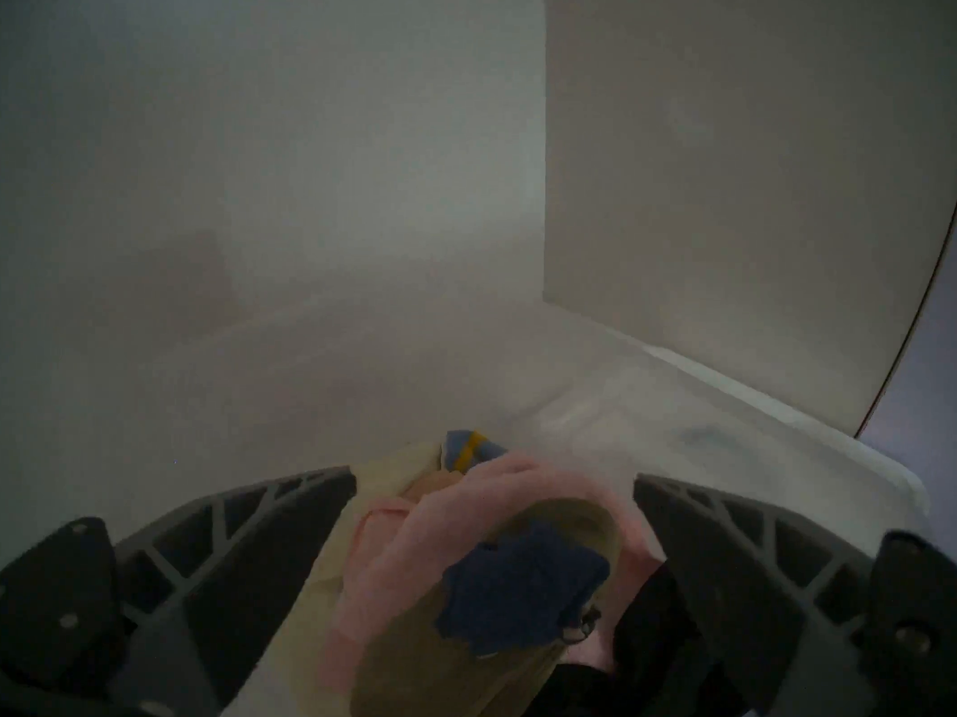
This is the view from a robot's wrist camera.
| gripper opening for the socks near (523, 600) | 72 mm |
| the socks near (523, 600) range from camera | 215 mm |
